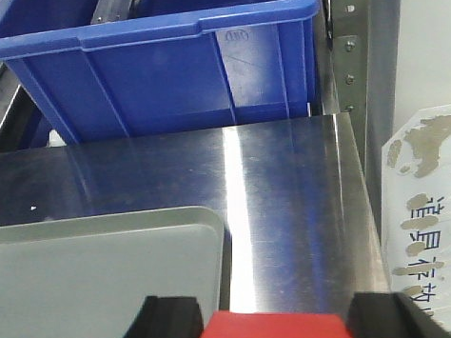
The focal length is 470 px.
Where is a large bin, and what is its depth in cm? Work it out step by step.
Location: (209, 57)
Edge pixels: (8, 64), (314, 64)
Size in the image = 314 - 8 = 306 px
Real size ~ 32.3 cm
Distance = focal length * real size / size in the image = 470 * 32.3 / 306 = 49.6 cm
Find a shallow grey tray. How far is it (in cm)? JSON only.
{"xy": [59, 288], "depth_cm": 41.7}
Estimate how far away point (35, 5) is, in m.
0.566
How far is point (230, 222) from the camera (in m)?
0.447
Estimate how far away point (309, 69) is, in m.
0.533
